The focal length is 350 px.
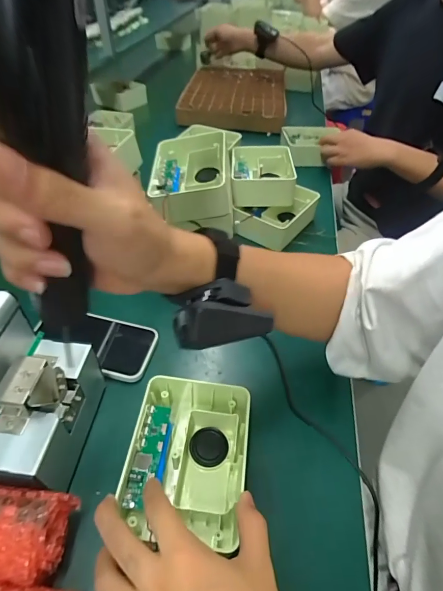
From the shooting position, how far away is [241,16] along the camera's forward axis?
4.009 ft

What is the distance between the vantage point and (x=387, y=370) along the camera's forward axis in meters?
0.33

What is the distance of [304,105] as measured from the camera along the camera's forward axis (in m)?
1.17

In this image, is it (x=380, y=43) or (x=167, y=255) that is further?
(x=380, y=43)

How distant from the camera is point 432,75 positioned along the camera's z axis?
26.40 inches

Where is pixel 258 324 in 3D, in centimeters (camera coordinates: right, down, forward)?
(2.6, 2.0, 25.2)

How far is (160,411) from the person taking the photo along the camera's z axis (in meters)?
0.36

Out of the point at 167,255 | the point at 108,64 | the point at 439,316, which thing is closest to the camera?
the point at 167,255

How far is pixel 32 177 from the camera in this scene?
13.9 centimetres

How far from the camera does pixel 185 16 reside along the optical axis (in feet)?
7.57

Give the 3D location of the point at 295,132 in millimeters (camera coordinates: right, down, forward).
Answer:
(176, -389, 847)

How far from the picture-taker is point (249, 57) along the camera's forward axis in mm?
1216

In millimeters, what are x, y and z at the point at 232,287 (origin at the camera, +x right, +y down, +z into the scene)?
(8, -5, 244)

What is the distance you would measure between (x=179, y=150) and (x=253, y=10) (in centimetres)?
104.0

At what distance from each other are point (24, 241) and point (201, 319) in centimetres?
10.6

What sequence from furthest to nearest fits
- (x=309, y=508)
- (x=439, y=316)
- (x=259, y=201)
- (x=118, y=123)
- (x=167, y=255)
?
(x=118, y=123), (x=259, y=201), (x=309, y=508), (x=439, y=316), (x=167, y=255)

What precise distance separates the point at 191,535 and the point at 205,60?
1.29m

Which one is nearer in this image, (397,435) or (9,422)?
(9,422)

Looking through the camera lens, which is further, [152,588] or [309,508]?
[309,508]

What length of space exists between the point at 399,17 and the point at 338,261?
0.78 m

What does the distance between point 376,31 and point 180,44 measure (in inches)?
42.82

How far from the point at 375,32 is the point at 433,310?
937 millimetres

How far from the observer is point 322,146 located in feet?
2.54
